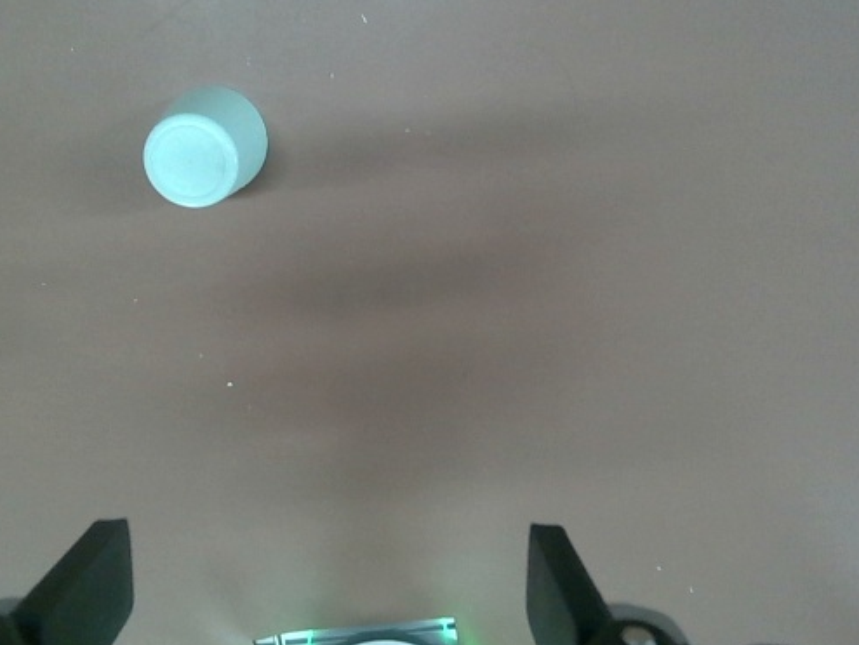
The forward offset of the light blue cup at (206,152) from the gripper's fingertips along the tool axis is 0.25 meters.
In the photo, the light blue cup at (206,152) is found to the left of the gripper.
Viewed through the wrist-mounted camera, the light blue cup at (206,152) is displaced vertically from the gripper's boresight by 0.12 meters up.
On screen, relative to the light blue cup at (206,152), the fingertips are lower.
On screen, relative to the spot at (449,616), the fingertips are higher.
